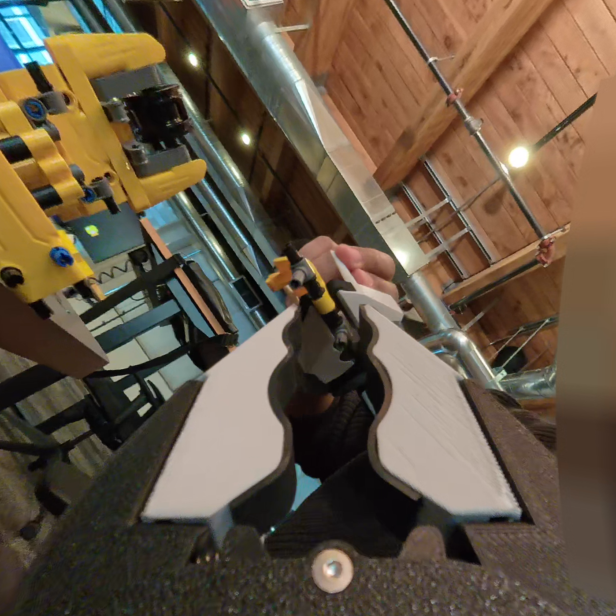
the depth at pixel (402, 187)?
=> 3.4 m
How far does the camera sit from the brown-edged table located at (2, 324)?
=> 0.2 m
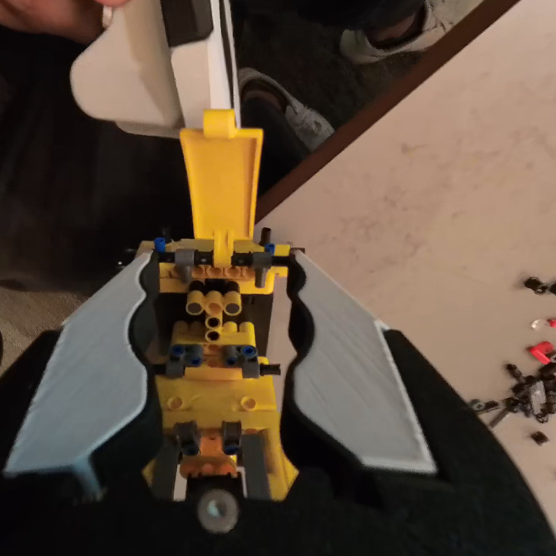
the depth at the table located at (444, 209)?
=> 0.2 m
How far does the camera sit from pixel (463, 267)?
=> 0.2 m
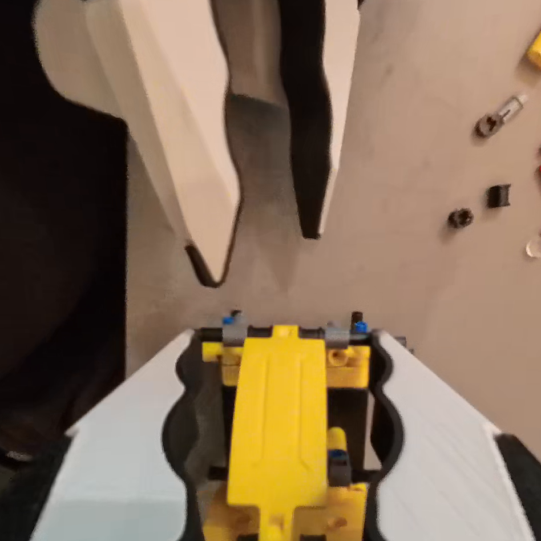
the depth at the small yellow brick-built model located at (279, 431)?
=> 0.1 m
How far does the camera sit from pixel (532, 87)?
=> 0.2 m
